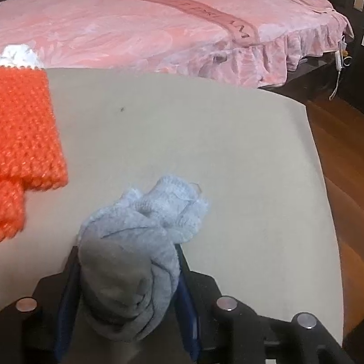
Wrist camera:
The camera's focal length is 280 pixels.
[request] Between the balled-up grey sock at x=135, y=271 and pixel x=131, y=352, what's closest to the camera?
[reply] balled-up grey sock at x=135, y=271
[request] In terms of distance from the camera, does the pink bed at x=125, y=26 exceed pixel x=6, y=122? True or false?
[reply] true
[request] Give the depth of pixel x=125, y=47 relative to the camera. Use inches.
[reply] 18.4
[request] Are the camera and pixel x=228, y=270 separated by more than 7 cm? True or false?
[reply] true
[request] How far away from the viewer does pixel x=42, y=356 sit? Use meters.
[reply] 0.057
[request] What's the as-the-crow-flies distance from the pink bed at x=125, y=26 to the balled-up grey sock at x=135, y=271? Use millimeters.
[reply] 606
